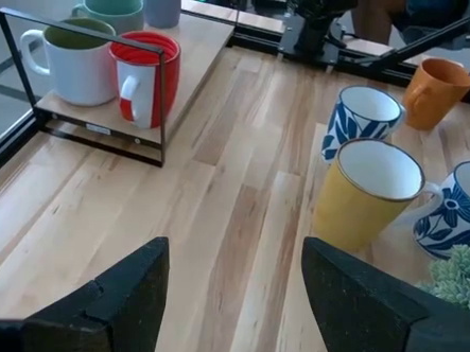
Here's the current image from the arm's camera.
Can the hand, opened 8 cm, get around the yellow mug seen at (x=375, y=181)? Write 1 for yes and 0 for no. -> 0
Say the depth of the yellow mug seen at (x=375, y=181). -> 38.9 cm
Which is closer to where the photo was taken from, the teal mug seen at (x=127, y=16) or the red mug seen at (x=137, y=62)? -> the red mug
